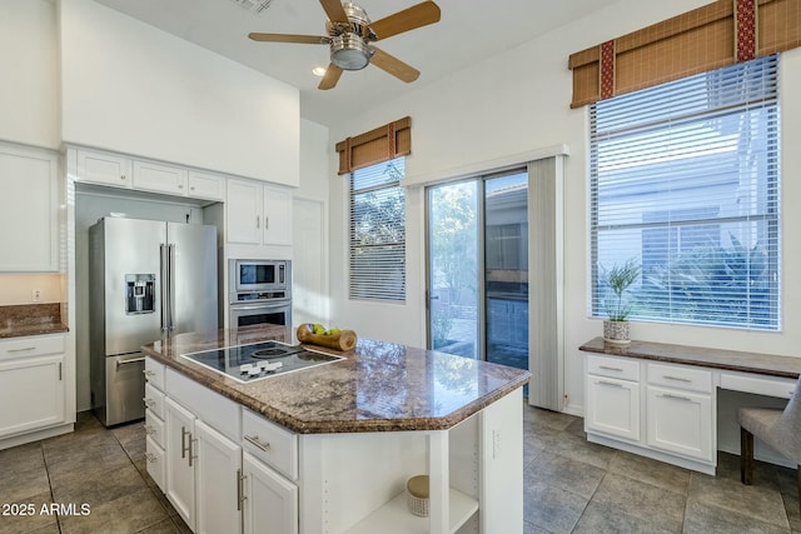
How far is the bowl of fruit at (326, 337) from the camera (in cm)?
213.3
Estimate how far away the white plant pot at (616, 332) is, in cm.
277.0
